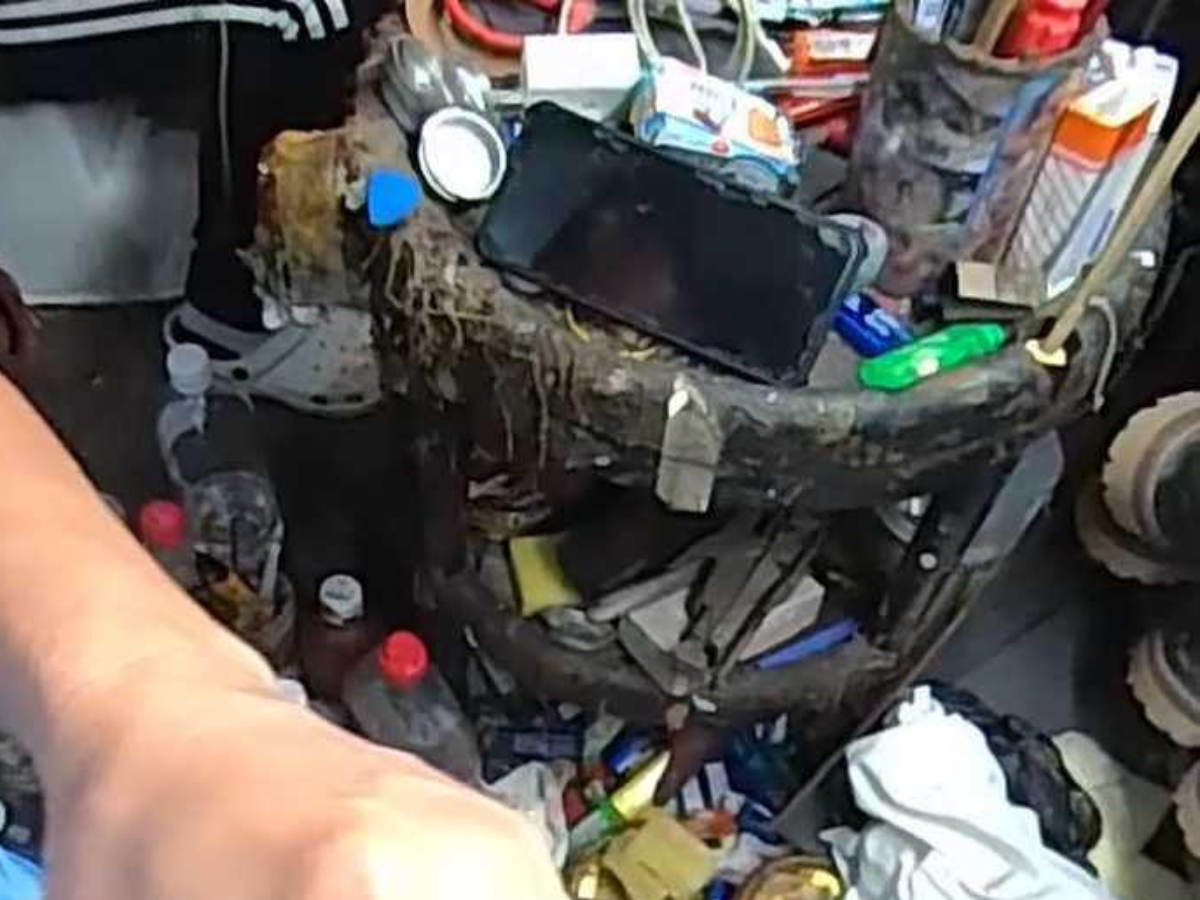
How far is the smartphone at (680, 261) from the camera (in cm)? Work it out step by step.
Edge pixels: (512, 144), (866, 285)
Physical size across the view ≈ 17.2 cm
Size in pixels = √((866 − 512)² + (285 − 144)²) = 381 px
Focal length ≈ 1340 px
Distance = focal length × physical size / size in pixels = 1340 × 17.2 / 381 = 60.5 cm
